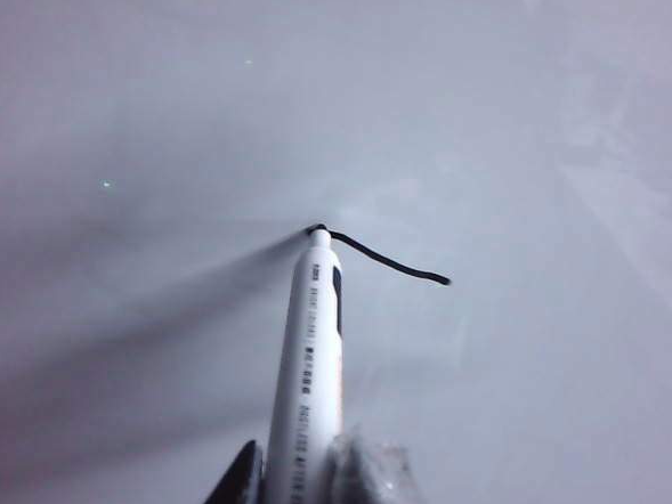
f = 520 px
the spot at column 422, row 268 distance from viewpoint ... 18.8 cm
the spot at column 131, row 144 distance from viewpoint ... 18.9 cm
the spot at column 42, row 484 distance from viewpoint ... 26.6 cm
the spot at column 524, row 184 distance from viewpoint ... 17.0 cm
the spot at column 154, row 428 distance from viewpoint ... 24.9 cm
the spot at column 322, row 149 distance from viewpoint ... 17.7 cm
